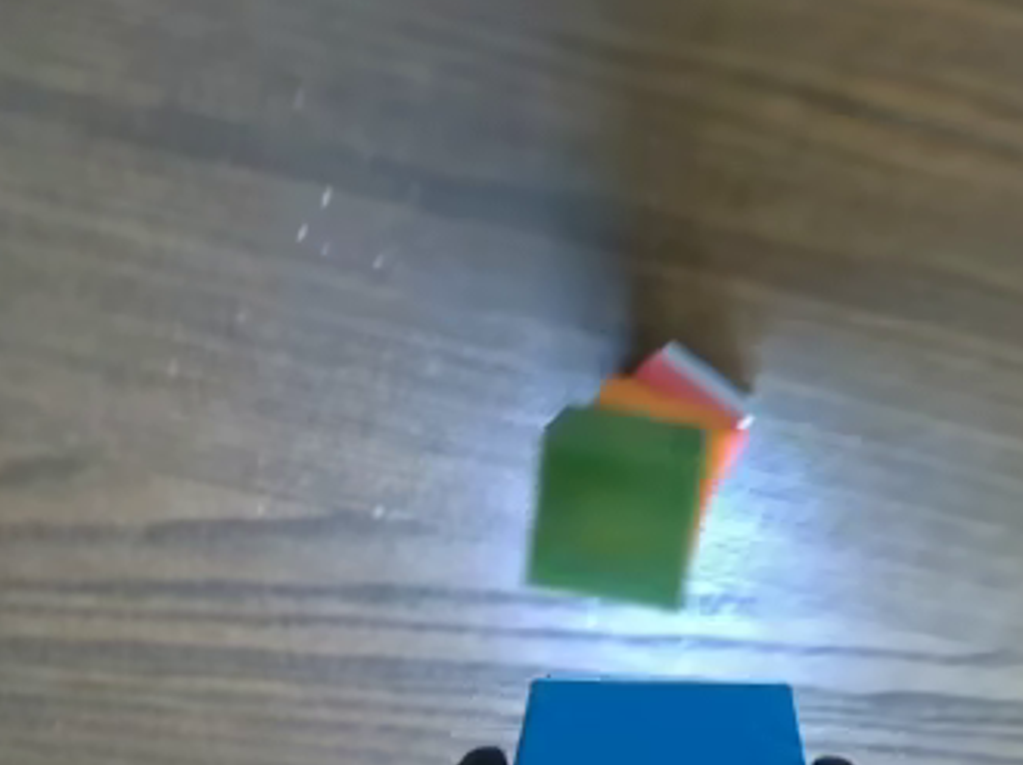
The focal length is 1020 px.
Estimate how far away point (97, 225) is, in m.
0.256
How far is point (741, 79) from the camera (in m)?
0.237
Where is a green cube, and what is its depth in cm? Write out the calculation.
Pixel: (620, 458)
Endpoints: (602, 594), (630, 416)
Span in pixels = sqrt((630 - 602)^2 + (594 - 416)^2) = 180 px
True span ≈ 2.9 cm
Depth = focal length * true span / span in pixels = 1020 * 2.9 / 180 = 16.4 cm
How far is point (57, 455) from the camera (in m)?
0.273
